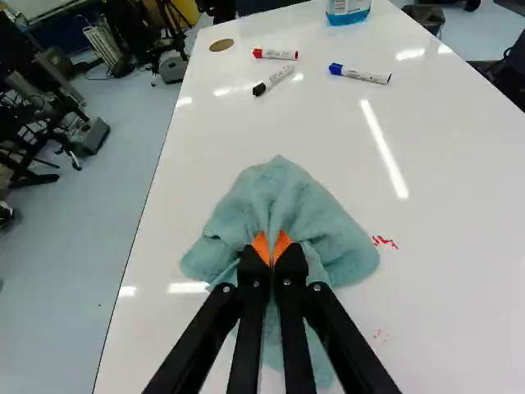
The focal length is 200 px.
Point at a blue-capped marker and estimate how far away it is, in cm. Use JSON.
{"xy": [336, 69], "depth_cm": 38.8}
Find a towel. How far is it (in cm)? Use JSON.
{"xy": [340, 242], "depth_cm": 18.4}
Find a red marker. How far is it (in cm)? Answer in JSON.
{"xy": [268, 53], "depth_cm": 47.2}
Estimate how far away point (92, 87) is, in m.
2.619
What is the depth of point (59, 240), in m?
1.329
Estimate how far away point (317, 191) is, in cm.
19.4
